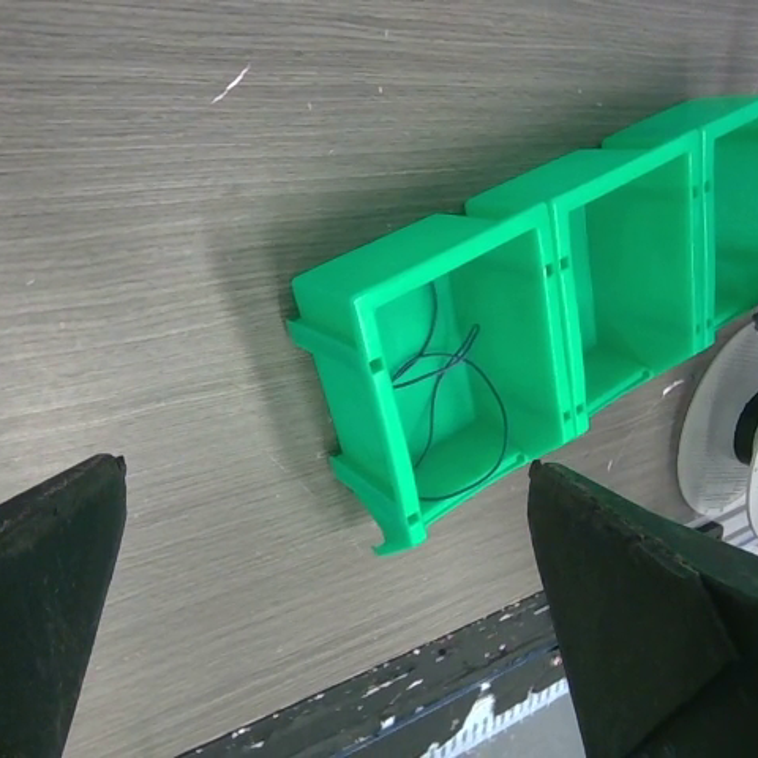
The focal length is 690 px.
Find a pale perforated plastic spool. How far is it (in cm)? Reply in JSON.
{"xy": [757, 362], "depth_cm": 63.7}
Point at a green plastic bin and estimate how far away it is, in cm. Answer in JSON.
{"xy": [376, 299], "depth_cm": 29.5}
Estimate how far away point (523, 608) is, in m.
0.553
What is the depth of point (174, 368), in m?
0.338
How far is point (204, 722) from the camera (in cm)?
41.3
